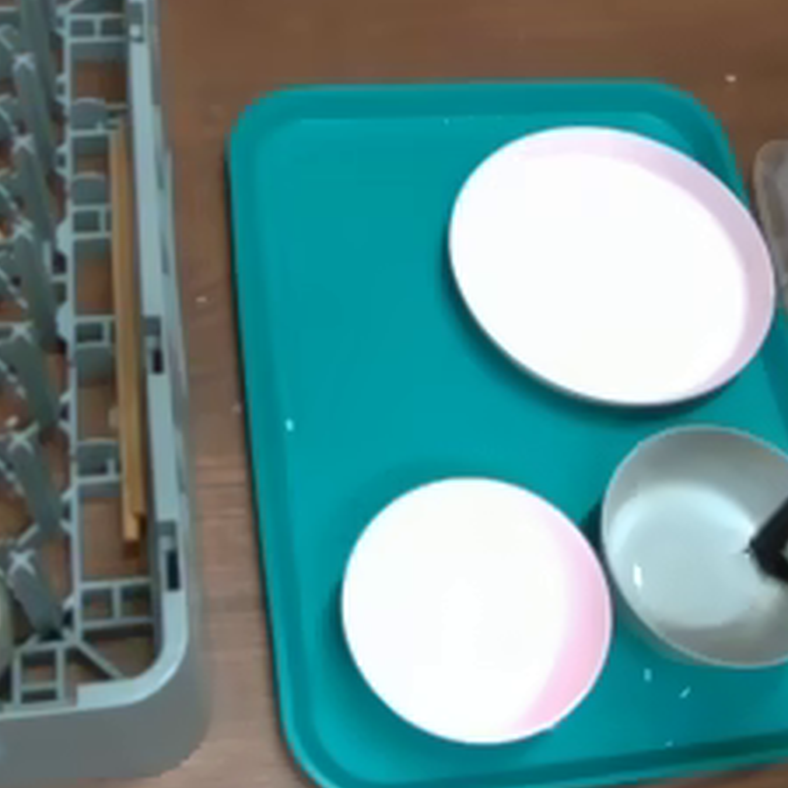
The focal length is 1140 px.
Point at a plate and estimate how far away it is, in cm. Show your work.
Pixel: (611, 260)
Opposite edges: (460, 190), (761, 341)
Size in the image = √((761 - 460)² + (341 - 190)²) = 337 px
Actual size ≈ 18.7 cm
Depth = focal length · actual size / size in the image = 1140 · 18.7 / 337 = 63.3 cm
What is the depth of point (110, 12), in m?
0.69
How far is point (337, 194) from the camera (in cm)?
65.8
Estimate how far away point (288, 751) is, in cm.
51.0
